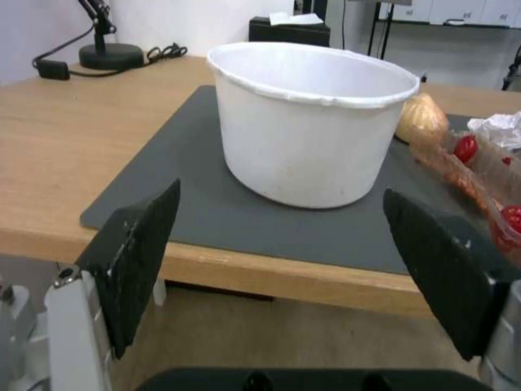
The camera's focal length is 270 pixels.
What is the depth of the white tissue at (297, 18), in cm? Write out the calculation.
Actual size ~ 12.7 cm
Edge pixels: (269, 18), (320, 18)
Apparent size = 320 - 269 = 51 px
Depth = focal length * actual size / apparent size = 270 * 12.7 / 51 = 67.2 cm
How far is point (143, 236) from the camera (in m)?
0.093
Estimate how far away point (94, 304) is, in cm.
7.2
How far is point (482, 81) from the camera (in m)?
2.680
